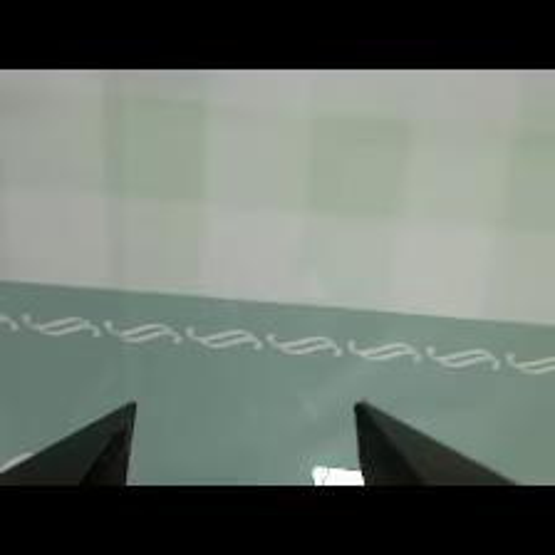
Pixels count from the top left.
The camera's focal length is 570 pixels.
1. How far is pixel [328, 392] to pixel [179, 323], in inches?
Approximately 3.1 inches.
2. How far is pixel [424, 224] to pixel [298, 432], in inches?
Approximately 4.6 inches.
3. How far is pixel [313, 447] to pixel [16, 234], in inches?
Approximately 6.8 inches.
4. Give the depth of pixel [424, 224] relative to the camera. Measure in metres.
Approximately 0.248 metres.
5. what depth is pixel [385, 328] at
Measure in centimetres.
Approximately 26.5 centimetres.
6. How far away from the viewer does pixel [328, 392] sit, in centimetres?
Approximately 27.7 centimetres.
